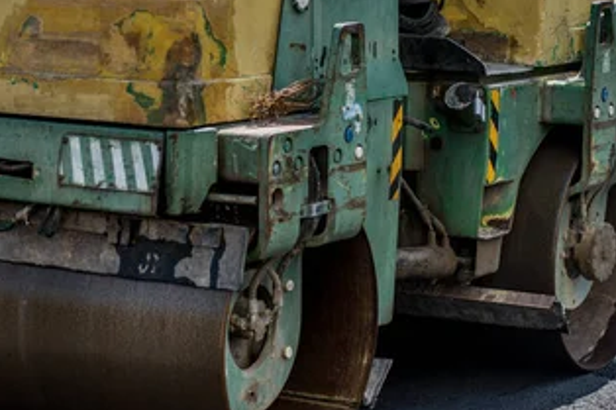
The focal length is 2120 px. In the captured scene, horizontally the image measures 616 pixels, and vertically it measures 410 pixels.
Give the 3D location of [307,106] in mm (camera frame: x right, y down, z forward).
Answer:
(-3, -276, 5958)

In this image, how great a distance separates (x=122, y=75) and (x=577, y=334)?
2.61m

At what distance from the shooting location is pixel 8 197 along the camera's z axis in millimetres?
5756

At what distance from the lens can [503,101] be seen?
7.07 metres

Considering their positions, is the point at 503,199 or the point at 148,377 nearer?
the point at 148,377

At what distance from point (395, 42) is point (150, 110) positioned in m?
1.09

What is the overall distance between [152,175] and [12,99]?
51 centimetres

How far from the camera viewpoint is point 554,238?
24.1 ft

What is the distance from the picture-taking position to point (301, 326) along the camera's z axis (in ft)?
21.2

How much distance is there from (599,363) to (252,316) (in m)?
2.10

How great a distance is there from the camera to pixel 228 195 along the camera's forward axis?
18.7 ft

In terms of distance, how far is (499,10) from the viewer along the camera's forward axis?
291 inches

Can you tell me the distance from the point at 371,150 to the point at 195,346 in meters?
0.95

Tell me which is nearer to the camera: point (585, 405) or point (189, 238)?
point (189, 238)

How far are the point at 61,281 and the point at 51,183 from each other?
29cm

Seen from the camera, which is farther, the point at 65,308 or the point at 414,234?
the point at 414,234

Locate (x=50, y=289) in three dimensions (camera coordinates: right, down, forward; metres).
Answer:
(-0.71, 0.23, 5.82)

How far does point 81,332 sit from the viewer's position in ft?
19.0

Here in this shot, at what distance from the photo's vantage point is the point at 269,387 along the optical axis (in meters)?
6.11

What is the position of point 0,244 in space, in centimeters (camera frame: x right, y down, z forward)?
(-86, 11, 587)

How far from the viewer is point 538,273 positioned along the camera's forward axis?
735 cm
